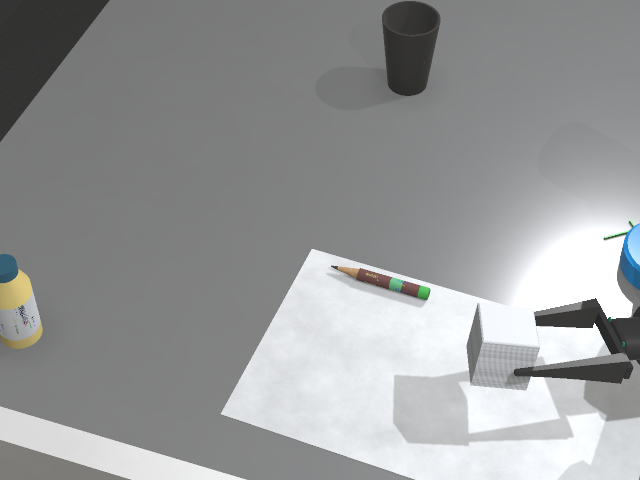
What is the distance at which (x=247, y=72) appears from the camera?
169.9 cm

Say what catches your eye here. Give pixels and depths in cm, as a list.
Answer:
- marker (386, 282): 141.6 cm

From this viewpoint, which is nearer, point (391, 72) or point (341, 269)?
point (341, 269)

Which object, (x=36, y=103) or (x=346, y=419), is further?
(x=36, y=103)

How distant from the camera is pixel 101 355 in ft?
4.467

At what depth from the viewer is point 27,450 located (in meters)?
0.678

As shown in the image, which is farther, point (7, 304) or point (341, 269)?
point (341, 269)

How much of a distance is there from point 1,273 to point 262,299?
0.976 ft

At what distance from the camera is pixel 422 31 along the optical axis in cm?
164.9

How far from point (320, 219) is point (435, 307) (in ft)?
0.633

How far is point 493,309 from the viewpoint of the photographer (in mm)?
1144

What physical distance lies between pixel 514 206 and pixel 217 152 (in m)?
0.385

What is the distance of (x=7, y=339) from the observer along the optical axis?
4.459 ft

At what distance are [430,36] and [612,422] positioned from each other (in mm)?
565

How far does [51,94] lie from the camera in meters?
1.668

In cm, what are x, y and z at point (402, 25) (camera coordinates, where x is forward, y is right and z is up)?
(164.8, 11.0, 28.7)

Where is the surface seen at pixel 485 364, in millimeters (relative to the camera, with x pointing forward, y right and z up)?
(1128, 152, -114)

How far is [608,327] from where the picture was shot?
46.29 inches
